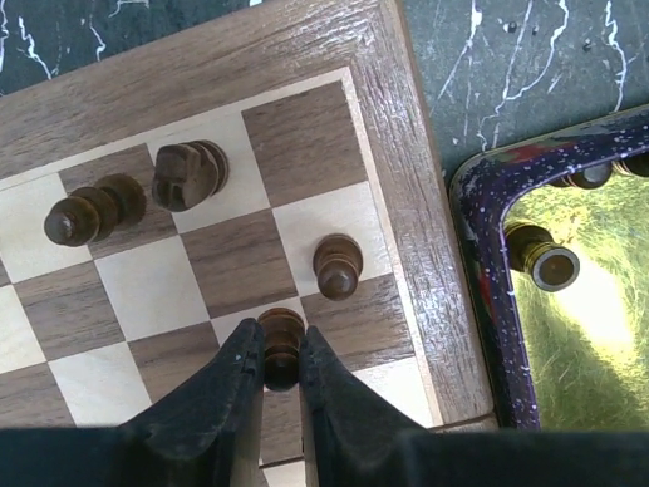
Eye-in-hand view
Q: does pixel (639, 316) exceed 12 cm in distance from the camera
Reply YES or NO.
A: YES
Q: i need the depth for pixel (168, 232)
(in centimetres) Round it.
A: approx. 17 cm
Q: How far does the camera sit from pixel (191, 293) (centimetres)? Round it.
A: approx. 17 cm
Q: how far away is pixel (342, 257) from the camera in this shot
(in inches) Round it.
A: approx. 6 in
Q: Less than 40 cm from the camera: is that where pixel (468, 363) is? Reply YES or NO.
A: YES
